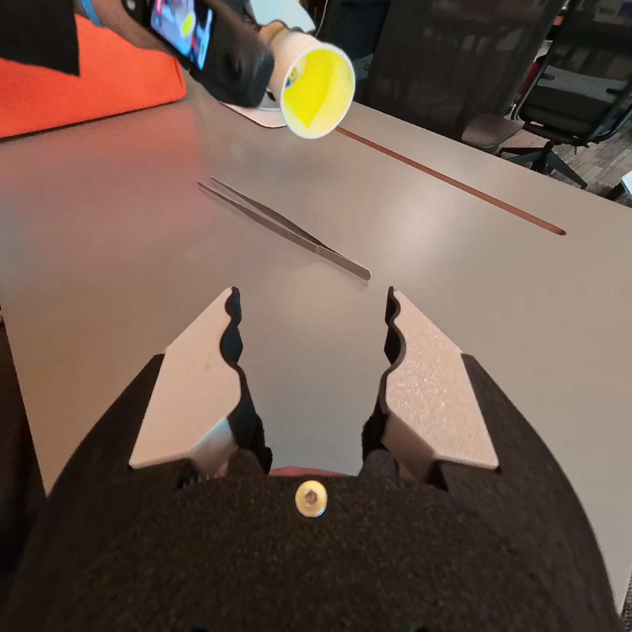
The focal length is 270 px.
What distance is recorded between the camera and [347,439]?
195 mm

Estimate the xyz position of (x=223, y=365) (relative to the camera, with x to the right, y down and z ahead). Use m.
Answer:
(-0.030, 0.016, 0.085)

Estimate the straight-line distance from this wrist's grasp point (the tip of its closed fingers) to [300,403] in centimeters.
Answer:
10.2

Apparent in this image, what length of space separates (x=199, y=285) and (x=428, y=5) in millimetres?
1046

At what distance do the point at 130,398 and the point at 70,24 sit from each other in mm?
352

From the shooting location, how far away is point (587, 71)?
1393mm

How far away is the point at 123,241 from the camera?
1.028ft

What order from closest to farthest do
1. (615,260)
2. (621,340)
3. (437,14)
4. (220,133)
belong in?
(621,340), (615,260), (220,133), (437,14)

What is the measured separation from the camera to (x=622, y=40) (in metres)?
1.262

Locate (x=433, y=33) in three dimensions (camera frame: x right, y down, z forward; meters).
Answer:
(0.334, -0.805, 0.755)

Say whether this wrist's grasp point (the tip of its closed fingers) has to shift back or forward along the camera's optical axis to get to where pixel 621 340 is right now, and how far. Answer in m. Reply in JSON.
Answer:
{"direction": "forward", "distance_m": 0.110}

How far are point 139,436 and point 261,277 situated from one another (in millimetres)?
237

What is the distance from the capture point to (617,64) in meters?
1.308

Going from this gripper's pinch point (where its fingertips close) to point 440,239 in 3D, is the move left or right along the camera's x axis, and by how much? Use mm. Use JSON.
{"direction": "right", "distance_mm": 166}

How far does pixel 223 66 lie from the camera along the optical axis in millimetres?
198

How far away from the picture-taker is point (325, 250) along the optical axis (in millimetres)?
309

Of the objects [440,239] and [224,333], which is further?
[440,239]

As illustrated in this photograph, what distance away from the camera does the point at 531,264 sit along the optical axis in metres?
0.326

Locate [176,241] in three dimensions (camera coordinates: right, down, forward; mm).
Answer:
(-167, -89, 319)

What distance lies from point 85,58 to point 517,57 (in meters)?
0.957

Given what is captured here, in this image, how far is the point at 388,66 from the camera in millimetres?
854

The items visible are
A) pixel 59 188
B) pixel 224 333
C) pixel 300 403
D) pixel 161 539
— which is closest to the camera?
pixel 161 539

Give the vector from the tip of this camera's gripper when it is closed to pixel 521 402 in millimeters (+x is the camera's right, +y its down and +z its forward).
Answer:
(170, 87, 66)

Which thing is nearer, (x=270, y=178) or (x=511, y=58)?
(x=270, y=178)

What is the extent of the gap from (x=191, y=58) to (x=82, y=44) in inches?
18.55

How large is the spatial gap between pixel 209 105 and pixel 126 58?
0.518 feet

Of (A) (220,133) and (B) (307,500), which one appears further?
(A) (220,133)
